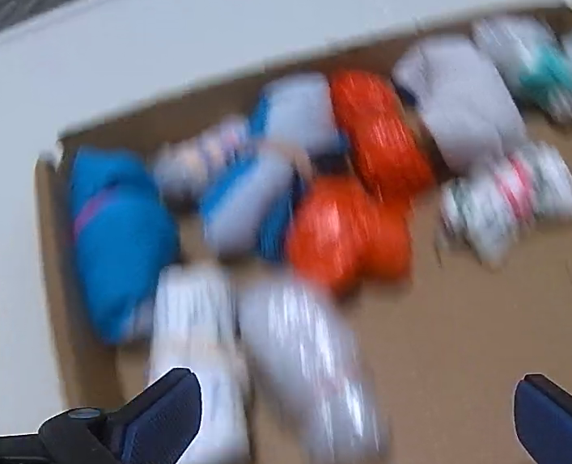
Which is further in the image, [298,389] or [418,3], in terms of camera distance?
[418,3]

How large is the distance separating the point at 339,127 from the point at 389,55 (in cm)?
5.7

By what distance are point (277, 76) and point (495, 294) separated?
15.3 cm

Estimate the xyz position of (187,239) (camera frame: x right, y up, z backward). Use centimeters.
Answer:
(-4.8, -0.4, -28.5)

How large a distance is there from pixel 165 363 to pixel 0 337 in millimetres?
115

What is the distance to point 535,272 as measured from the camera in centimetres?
25.6

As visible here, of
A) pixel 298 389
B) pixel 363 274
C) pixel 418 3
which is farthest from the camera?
pixel 418 3

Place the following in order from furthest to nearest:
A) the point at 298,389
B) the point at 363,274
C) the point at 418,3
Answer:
the point at 418,3, the point at 363,274, the point at 298,389

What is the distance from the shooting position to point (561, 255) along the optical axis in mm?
259

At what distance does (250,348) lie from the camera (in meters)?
0.222

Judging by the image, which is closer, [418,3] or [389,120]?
[389,120]

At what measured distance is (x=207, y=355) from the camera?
0.707 feet

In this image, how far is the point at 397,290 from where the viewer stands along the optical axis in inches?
10.24

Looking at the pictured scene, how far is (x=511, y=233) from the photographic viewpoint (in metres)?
0.258

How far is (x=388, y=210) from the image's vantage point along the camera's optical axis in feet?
0.895

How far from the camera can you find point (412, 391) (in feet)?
0.766

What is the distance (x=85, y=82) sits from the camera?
37.0 centimetres

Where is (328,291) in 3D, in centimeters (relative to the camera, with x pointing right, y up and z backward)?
(1.7, -2.4, -24.1)

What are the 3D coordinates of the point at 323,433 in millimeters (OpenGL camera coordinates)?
(12, -72, -202)

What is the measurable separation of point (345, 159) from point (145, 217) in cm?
9.6

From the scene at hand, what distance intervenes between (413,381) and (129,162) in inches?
6.23

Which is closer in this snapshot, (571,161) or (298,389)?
(298,389)

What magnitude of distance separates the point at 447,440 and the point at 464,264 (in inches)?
3.30
